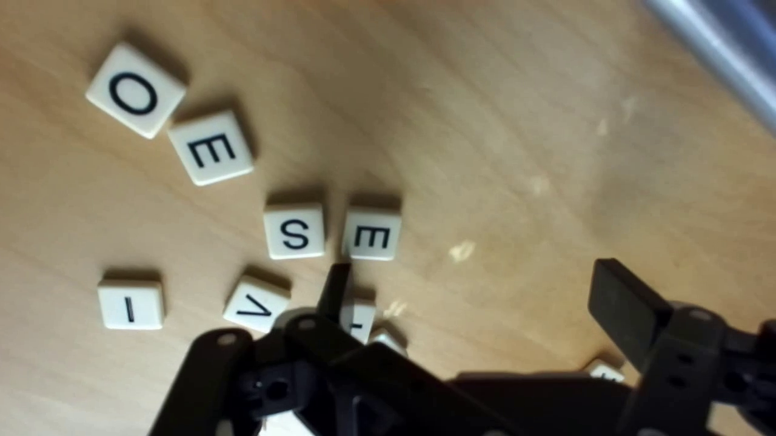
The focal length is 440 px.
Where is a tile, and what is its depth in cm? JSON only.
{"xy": [133, 89], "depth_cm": 11.5}
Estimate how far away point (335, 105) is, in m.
0.129
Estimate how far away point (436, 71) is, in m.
0.128
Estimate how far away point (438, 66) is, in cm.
12.8
